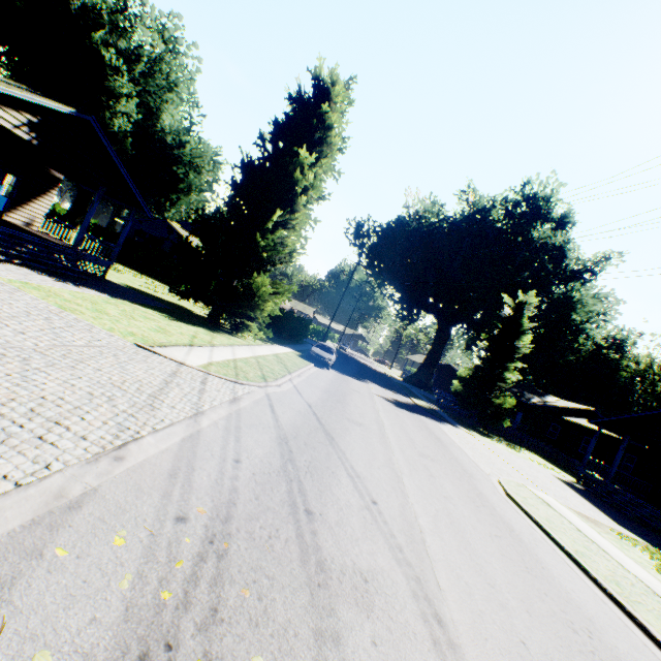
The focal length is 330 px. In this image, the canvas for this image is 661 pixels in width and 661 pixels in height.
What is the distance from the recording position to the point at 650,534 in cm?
1614

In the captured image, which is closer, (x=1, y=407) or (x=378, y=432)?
(x=1, y=407)

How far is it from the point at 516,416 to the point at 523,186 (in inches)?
1578

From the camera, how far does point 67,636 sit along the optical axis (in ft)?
7.18

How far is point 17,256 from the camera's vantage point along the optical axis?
1291 centimetres

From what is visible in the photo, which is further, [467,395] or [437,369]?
[437,369]

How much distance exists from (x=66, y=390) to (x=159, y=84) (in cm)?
3311

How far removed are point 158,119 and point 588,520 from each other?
126ft

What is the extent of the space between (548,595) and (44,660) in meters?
7.09

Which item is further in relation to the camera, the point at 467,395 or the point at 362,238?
the point at 362,238

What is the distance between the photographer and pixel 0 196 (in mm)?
19328

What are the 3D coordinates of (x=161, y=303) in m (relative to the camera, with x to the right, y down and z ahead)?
(-10.20, -1.65, 19.97)

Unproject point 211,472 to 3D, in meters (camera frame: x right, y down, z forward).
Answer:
(-1.73, 2.05, 4.78)

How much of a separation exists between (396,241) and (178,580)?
55.9 m

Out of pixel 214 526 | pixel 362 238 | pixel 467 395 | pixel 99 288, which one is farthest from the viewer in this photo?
pixel 362 238

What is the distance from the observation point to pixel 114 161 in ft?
51.5

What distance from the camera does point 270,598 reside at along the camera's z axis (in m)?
3.17

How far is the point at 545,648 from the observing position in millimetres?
4270

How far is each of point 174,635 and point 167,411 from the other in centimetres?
408

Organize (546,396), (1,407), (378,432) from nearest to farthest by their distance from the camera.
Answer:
(1,407) → (378,432) → (546,396)

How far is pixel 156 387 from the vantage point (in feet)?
22.4

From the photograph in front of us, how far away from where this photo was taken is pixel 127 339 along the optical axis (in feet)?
31.2

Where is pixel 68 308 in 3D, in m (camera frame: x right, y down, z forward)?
(-7.89, -0.67, 9.96)
